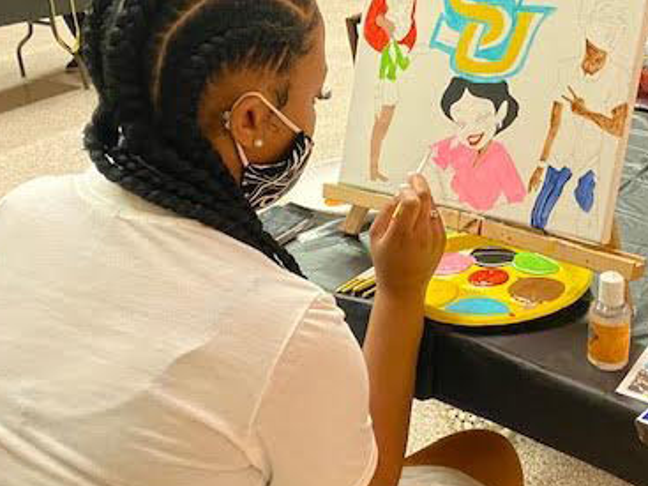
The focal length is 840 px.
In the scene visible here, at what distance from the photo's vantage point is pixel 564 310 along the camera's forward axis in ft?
3.63

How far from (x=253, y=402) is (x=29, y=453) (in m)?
0.20

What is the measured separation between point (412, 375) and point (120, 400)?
0.35m

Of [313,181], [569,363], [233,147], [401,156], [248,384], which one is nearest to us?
[248,384]

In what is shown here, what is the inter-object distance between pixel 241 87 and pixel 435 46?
0.52 m

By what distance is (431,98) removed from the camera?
1.24 metres

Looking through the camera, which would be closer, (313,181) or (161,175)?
(161,175)

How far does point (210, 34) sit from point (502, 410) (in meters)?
0.63

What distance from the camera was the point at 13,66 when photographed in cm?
512

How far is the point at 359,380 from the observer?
2.51ft

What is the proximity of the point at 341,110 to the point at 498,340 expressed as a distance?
290 cm

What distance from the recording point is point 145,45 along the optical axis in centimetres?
77

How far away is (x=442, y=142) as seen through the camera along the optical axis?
1227 mm

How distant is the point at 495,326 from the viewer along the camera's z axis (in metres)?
1.08

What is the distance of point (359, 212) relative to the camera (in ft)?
4.59

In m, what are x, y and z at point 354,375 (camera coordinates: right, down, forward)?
(0.03, 0.12, 0.76)

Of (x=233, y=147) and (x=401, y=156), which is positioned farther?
(x=401, y=156)

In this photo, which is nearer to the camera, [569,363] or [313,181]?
[569,363]

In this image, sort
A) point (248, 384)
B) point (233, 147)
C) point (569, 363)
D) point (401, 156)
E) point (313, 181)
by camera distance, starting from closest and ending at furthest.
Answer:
point (248, 384)
point (233, 147)
point (569, 363)
point (401, 156)
point (313, 181)

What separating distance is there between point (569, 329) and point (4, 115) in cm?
378

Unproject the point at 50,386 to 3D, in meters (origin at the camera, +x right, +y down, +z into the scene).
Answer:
(-0.23, 0.12, 0.74)

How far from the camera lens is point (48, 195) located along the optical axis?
85cm

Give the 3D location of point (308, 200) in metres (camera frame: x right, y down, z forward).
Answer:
(-0.03, -0.08, 1.55)
